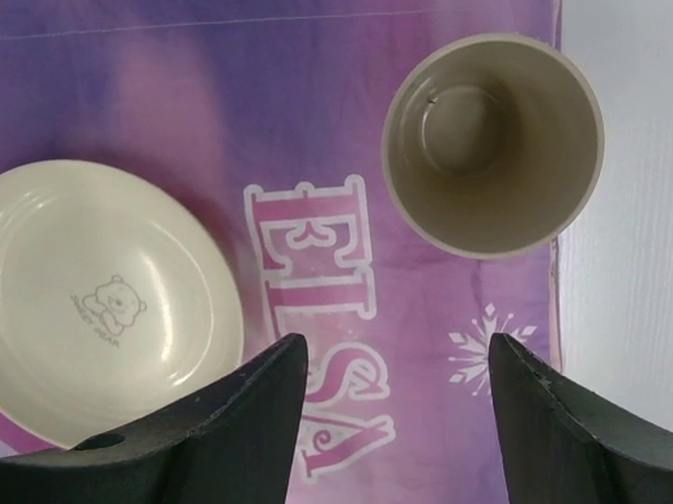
<question>If the goal is to get the empty cup nearer the photo's vertical midline, should I tap its left or right side?
A: left B: right</question>
<answer>B</answer>
<question>Turned upside down by a half turn, would the image show the plate near (109, 306) in its left half?
A: no B: yes</question>
<answer>A</answer>
<question>If the photo were rotated 360 degrees, which side would the empty cup end up on, left or right?
A: right B: left</question>
<answer>A</answer>
